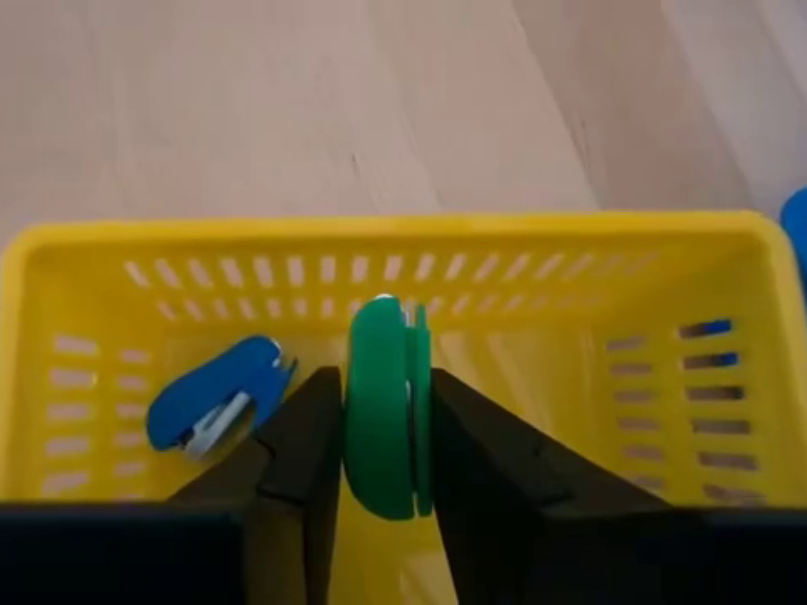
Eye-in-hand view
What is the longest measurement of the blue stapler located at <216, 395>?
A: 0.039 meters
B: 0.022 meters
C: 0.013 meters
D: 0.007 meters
A: 0.039 meters
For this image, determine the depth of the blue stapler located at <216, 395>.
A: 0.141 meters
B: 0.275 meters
A: 0.141 meters
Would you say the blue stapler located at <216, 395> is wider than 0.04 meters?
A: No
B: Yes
A: No
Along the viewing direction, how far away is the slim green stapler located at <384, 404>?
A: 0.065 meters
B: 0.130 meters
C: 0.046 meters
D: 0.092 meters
D: 0.092 meters
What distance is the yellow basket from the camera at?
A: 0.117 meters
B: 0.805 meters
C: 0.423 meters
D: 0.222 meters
A: 0.117 meters
